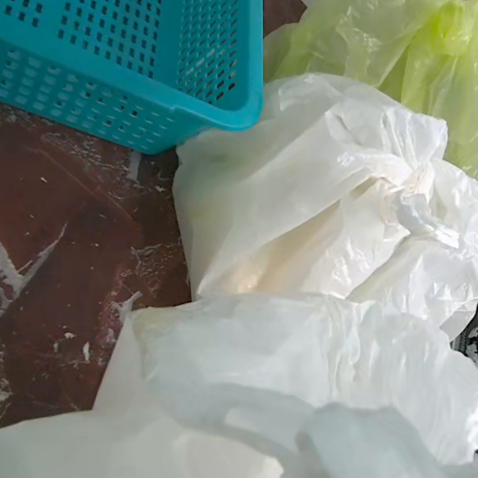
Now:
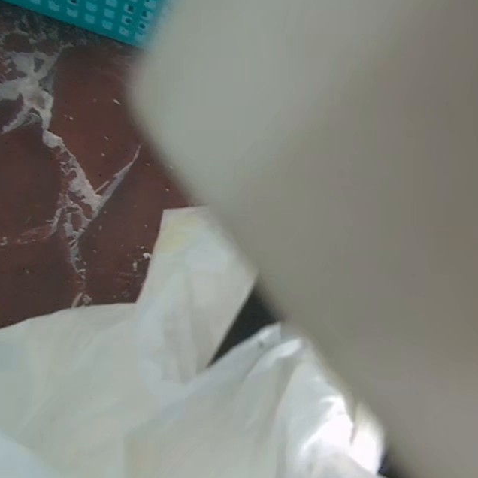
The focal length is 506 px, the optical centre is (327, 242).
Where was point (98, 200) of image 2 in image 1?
[20, 280]
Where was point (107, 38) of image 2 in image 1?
[36, 116]
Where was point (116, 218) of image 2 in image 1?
[38, 298]
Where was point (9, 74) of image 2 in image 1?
out of view
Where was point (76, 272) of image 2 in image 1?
out of view
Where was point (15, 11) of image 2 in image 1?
out of view
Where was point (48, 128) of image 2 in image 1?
out of view
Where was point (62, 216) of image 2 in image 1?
out of view
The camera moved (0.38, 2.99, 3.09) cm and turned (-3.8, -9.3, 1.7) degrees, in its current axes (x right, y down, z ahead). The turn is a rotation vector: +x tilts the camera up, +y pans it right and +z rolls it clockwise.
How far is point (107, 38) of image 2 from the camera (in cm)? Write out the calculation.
In image 1: (36, 116)
Lens distortion: small, but non-square pixels can throw off triangulation
Estimated depth ≈ 35.5 cm
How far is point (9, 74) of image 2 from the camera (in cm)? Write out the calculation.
In image 1: out of view, so can't triangulate
Estimated depth ≈ 31.3 cm
